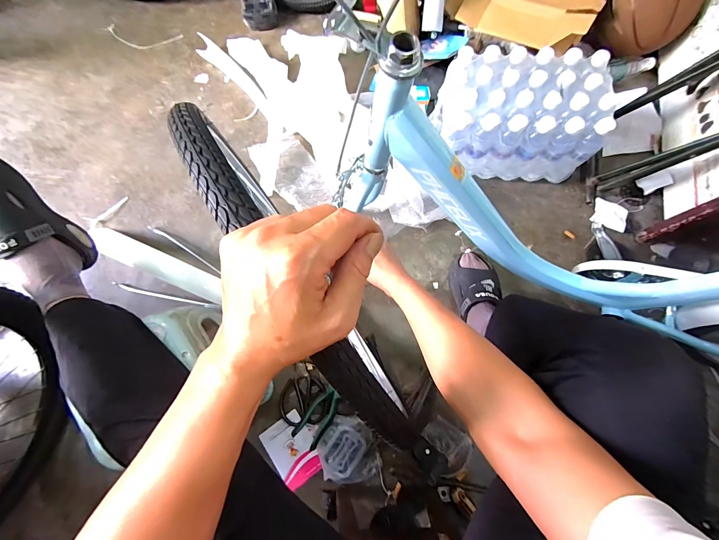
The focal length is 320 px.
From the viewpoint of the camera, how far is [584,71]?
743 millimetres

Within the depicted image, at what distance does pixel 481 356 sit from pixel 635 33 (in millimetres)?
1095

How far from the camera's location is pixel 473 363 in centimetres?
35.5

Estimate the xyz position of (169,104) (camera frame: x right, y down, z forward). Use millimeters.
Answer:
(-578, -503, 965)

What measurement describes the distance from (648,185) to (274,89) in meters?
1.100

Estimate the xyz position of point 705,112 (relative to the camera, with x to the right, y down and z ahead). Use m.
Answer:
(0.855, -0.389, 0.785)

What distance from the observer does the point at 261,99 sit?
3.091 ft

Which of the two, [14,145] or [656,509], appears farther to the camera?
[14,145]

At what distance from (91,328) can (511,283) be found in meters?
0.919

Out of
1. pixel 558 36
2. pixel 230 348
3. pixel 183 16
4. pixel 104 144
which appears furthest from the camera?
pixel 183 16

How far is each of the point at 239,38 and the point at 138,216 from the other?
602 millimetres

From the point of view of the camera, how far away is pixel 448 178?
17.16 inches

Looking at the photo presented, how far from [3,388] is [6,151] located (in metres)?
0.686

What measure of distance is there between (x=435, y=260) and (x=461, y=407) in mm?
538

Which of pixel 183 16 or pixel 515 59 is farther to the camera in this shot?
pixel 183 16

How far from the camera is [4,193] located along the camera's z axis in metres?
0.513

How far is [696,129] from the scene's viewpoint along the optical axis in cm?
80.6

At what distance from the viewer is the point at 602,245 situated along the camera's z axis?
2.062 feet

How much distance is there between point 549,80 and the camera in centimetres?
74.8

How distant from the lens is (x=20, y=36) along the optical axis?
1.048 meters

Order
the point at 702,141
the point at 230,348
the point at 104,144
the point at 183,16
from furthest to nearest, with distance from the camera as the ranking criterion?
the point at 183,16 > the point at 104,144 > the point at 702,141 > the point at 230,348

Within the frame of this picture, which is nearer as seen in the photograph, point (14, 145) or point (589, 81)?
point (589, 81)

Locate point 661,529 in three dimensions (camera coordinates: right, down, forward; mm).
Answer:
(185, 158, 195)
